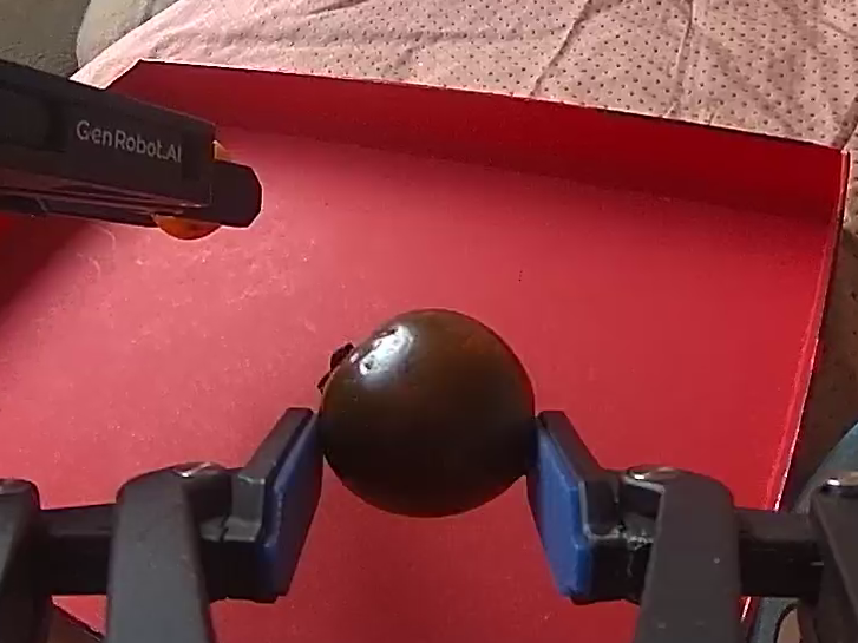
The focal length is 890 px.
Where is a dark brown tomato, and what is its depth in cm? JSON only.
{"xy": [429, 413], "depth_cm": 12.9}
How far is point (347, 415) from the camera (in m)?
0.132
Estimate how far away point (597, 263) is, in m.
0.308
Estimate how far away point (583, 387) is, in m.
0.269
